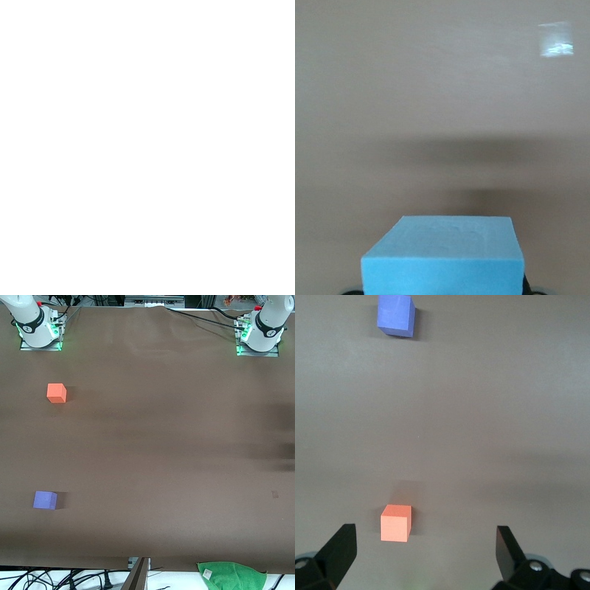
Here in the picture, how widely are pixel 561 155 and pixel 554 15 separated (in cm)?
12.6

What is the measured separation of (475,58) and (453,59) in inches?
0.78

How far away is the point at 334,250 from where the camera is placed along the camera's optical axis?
335 millimetres

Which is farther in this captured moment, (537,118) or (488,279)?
(537,118)

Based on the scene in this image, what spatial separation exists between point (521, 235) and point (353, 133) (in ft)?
0.667

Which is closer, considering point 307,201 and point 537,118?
point 537,118

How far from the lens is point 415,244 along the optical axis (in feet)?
0.389

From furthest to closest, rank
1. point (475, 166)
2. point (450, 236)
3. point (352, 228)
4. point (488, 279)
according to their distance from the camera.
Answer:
point (352, 228)
point (475, 166)
point (450, 236)
point (488, 279)

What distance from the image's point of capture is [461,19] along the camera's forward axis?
259mm

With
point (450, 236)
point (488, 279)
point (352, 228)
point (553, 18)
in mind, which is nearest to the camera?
point (488, 279)

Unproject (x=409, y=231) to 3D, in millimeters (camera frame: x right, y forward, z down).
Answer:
(-16, 135, 39)

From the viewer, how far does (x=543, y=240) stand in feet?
0.943

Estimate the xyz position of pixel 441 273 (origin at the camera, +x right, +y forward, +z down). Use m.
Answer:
(0.000, 0.105, 0.047)

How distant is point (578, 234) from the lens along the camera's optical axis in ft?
0.915

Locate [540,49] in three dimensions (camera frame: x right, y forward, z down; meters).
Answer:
(0.088, 0.251, -0.088)

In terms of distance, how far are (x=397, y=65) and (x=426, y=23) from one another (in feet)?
0.153

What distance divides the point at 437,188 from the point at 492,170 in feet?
0.196

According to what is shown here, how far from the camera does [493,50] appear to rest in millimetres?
259

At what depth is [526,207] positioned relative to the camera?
284mm

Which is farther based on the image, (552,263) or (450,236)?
(552,263)

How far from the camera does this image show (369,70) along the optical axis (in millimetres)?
284

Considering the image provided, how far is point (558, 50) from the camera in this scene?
9.80 inches

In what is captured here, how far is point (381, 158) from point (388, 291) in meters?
0.203
